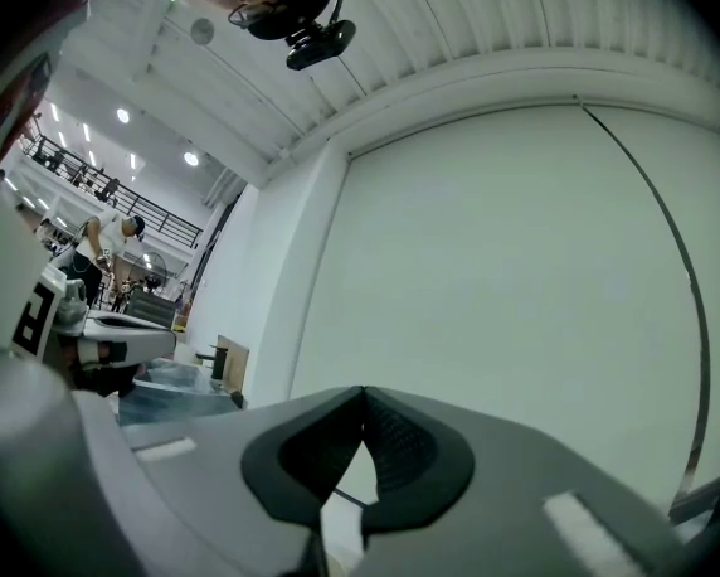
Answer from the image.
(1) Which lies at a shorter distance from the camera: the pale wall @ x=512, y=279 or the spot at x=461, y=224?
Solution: the pale wall @ x=512, y=279
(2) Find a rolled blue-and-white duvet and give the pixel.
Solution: not in frame
